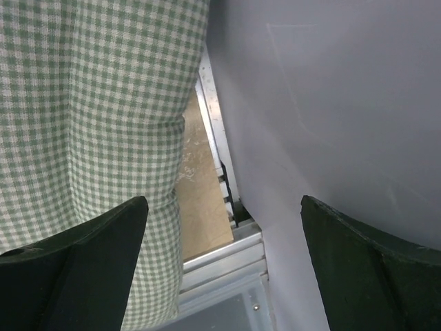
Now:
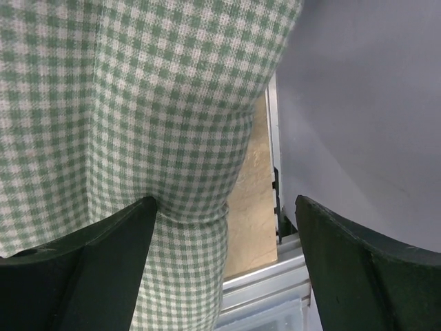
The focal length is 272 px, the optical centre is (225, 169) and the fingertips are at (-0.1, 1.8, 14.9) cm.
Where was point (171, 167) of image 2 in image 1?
[125, 161]
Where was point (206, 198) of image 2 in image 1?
[154, 185]
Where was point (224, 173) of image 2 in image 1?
[165, 166]
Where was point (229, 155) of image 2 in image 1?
[166, 152]
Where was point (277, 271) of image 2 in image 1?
[235, 249]
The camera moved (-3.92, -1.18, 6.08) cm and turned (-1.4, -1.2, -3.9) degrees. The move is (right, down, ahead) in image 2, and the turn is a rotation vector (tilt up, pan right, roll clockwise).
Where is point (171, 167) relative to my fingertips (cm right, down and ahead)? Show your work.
In image 1: (125, 161)
Lens distortion: small
Without the rotation = (125, 161) rotated by (1.4, 1.2, 3.9) degrees = (132, 148)
Disparity in x = 132 - 171 = -39 px
Pixels from centre = 132 - 225 = -93 px
Depth = (focal length * move right - pixels from centre * move ahead) / disparity = (272 * (-3.92) - (-93) * 6.08) / (-39) = (-1066.24 - (-565.44)) / (-39) = -500.8 / (-39) = 12.8 cm
Right of the camera = (x - centre x) * depth / focal length = (171 - 225) * 12.8 / 272 = -2.5 cm
Down from the camera = (y - centre y) * depth / focal length = (167 - 169) * 12.8 / 272 = -0.1 cm
Offset = (right, down, depth) - fingertips = (-2.5, -0.1, 12.8) - (-0.1, 1.8, 14.9) = (-2.4, -1.9, -2.1) cm
Between the fingers? no
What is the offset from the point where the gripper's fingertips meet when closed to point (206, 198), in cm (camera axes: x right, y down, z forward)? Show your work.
In image 1: (154, 185)
Lens distortion: small
Without the rotation = (154, 185) rotated by (1.4, 1.2, 3.9) degrees = (159, 174)
Disparity in x = 159 - 206 = -47 px
Pixels from centre = 159 - 225 = -66 px
Depth = (focal length * move right - pixels from centre * move ahead) / disparity = (272 * (-3.92) - (-66) * 6.08) / (-47) = (-1066.24 - (-401.28)) / (-47) = -664.96 / (-47) = 14.1 cm
Right of the camera = (x - centre x) * depth / focal length = (206 - 225) * 14.1 / 272 = -1.0 cm
Down from the camera = (y - centre y) * depth / focal length = (198 - 169) * 14.1 / 272 = 1.5 cm
Offset = (right, down, depth) - fingertips = (-1.0, 1.5, 14.1) - (-0.1, 1.8, 14.9) = (-0.9, -0.3, -0.8) cm
Between the fingers? yes
